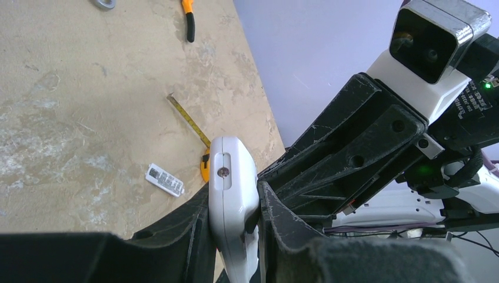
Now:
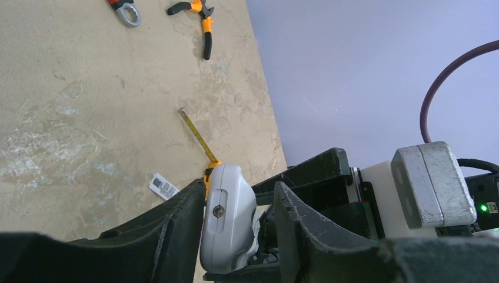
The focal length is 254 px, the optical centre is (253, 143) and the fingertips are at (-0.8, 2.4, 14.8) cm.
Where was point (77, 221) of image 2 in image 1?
[73, 220]
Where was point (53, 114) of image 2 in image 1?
[30, 108]
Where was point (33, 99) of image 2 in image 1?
[5, 93]
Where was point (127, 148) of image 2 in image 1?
[117, 140]
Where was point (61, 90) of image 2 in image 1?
[36, 82]
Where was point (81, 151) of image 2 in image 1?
[67, 146]
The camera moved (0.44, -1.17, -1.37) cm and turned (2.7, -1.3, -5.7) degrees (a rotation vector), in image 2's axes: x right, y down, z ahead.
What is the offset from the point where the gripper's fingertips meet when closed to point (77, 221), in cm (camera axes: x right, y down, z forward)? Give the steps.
In image 1: (73, 220)
Lens distortion: small
Corrected for the turn = (73, 220) rotated by (-2.7, 1.3, 5.7) degrees = (72, 214)
Parallax in y = 214 − 221 = -7 px, too small to triangulate
Estimated depth ≈ 24.8 cm
Right of the camera ≈ -17.5 cm
Down from the camera ≈ 7.8 cm
From the fingertips = (right, down, depth) − fingertips = (-17.5, 7.8, 24.8) − (-0.8, 2.4, 14.8) = (-16.7, 5.4, 10.0) cm
Between the fingers? no
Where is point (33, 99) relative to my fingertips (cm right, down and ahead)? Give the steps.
In image 1: (5, 93)
Lens distortion: small
Corrected for the turn = (5, 93) rotated by (-2.7, 1.3, 5.7) degrees = (24, 83)
Parallax in y = 83 − 99 = -16 px
Pixels from centre = 83 − 143 = -60 px
Depth = (focal length × move down − pixels from centre × move ahead) / parallax = (254 × (-1.17) − (-60) × (-1.37)) / (-16) = (-297.18 − 82.2) / (-16) = -379.38 / (-16) = 23.7 cm
Right of the camera ≈ -20.8 cm
Down from the camera ≈ -4.1 cm
From the fingertips = (right, down, depth) − fingertips = (-20.8, -4.1, 23.7) − (-0.8, 2.4, 14.8) = (-20.0, -6.5, 8.9) cm
Between the fingers? no
